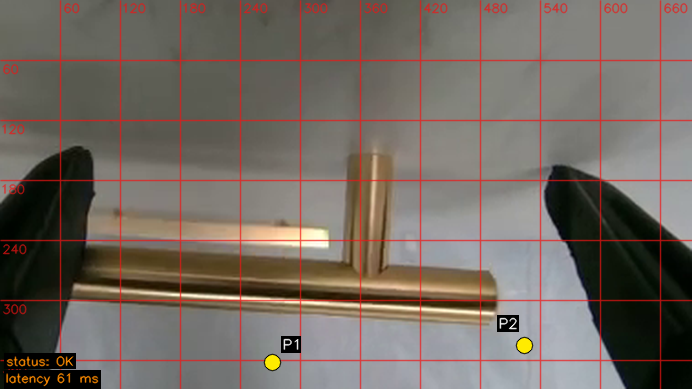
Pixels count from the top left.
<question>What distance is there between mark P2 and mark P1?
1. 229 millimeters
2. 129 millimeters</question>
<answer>1.</answer>
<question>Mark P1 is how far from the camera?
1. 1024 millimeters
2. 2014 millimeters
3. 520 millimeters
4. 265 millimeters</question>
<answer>3.</answer>
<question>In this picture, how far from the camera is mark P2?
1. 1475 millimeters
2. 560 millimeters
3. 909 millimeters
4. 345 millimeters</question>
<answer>2.</answer>
